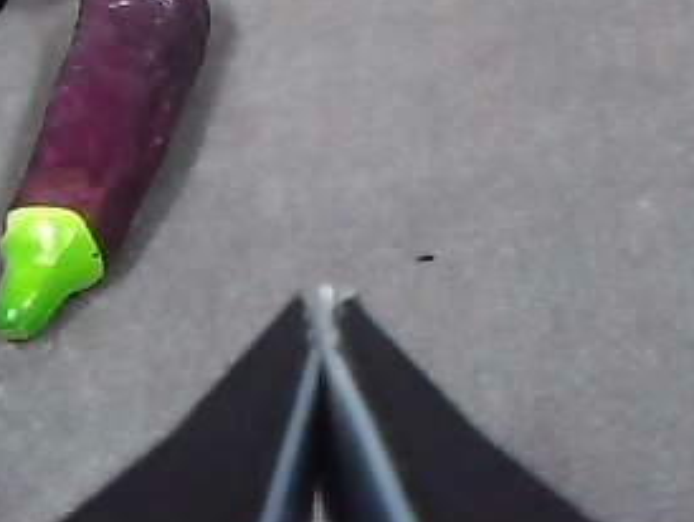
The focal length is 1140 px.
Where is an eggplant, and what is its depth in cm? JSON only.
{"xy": [135, 57], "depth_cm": 34.5}
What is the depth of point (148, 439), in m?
0.268
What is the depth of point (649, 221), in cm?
32.6
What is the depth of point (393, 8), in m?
0.436
